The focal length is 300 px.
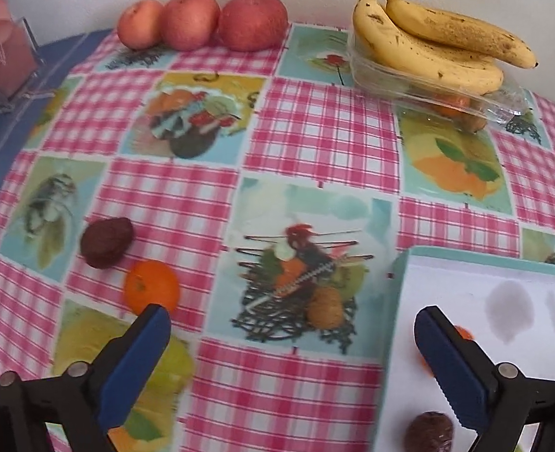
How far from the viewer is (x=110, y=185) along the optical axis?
22.6 cm

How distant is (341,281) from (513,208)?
180 mm

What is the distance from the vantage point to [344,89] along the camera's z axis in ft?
0.893

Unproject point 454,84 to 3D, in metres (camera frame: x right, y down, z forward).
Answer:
(0.152, -0.122, 0.200)

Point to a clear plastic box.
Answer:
(386,81)

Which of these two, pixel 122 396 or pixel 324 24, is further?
pixel 324 24

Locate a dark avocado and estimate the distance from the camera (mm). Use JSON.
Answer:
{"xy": [107, 242], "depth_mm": 182}

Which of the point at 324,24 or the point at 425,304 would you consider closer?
the point at 425,304

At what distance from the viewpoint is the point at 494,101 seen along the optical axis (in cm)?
18.9

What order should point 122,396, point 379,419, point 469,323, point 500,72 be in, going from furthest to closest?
1. point 500,72
2. point 469,323
3. point 379,419
4. point 122,396

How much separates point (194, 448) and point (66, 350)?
0.122m

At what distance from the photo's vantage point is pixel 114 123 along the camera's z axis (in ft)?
0.824

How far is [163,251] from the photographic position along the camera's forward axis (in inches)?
8.04

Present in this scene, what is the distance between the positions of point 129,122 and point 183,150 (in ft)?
0.249

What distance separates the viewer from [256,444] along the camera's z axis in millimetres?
152

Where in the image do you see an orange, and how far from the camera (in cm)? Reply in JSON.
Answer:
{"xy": [152, 286], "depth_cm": 16.5}

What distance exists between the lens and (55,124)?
0.851 ft

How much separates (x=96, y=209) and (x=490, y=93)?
381 mm

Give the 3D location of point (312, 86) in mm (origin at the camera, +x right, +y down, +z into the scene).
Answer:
(34, -139, 270)

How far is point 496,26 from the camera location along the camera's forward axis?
0.182m
